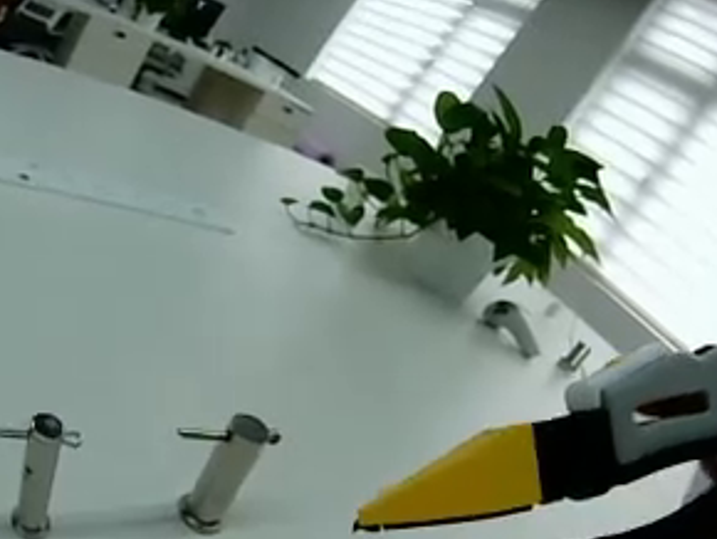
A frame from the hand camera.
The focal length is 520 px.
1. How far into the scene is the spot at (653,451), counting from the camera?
About 11.6 cm.
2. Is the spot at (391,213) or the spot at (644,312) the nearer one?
The spot at (391,213).
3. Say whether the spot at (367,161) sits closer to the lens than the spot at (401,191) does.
No.
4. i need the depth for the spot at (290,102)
About 326.7 cm.
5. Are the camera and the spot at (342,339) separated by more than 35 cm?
Yes.
